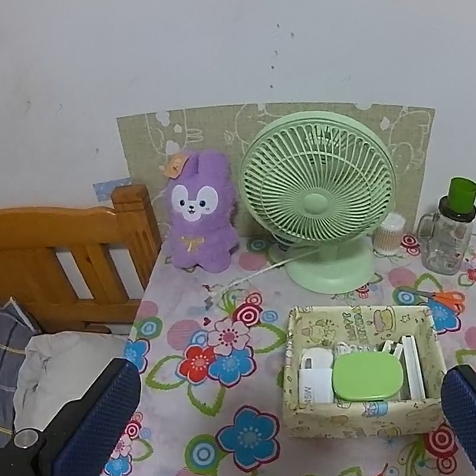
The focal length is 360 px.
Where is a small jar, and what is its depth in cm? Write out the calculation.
Position in the image: (389, 232)
Endpoints: (382, 255), (394, 212)
Size in pixels = sqrt((394 - 382)^2 + (255 - 212)^2) = 45 px
Actual size ≈ 9.0 cm
Distance = focal length * actual size / size in pixels = 360 * 9.0 / 45 = 72.0 cm
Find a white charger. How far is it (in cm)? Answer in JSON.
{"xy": [314, 377], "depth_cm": 45.7}
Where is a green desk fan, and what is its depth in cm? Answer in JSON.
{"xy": [318, 200], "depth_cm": 47.0}
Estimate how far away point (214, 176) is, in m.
0.63
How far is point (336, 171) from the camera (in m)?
0.44
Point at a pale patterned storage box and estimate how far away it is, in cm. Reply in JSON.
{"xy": [364, 416], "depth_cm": 37.3}
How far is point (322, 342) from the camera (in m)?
0.52
